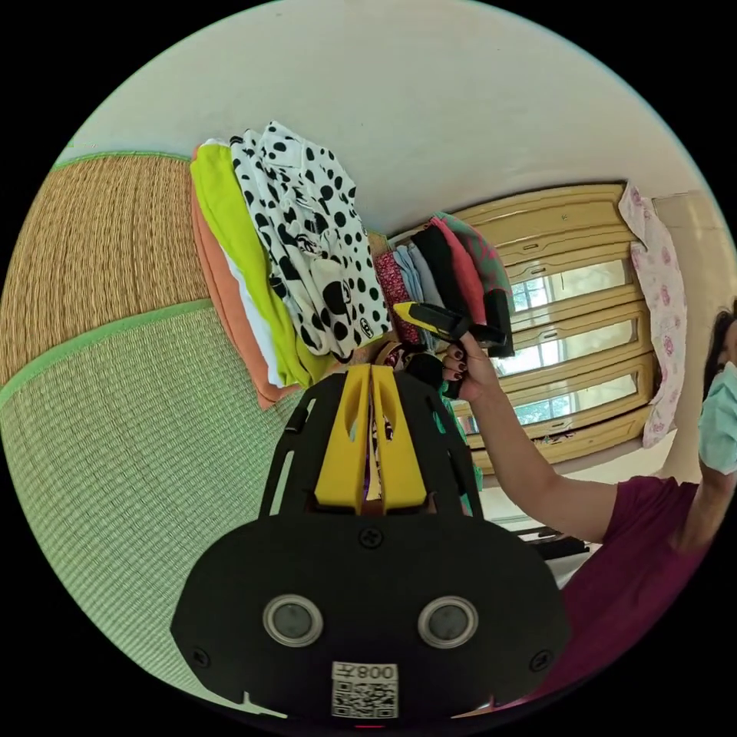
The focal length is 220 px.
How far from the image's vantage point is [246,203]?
171 millimetres
